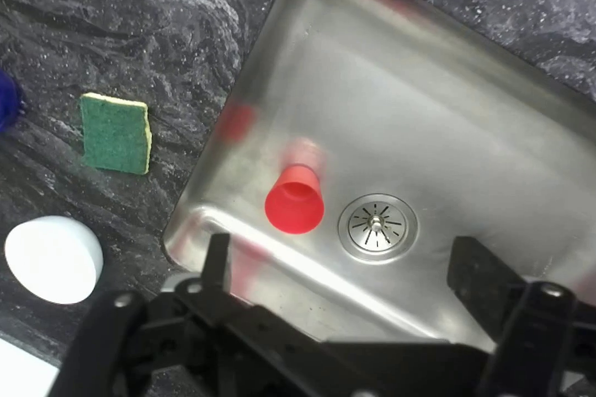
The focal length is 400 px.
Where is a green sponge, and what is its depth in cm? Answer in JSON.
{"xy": [115, 134], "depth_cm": 43.4}
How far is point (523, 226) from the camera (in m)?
0.567
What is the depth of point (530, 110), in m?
0.493
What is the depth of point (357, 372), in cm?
7.6
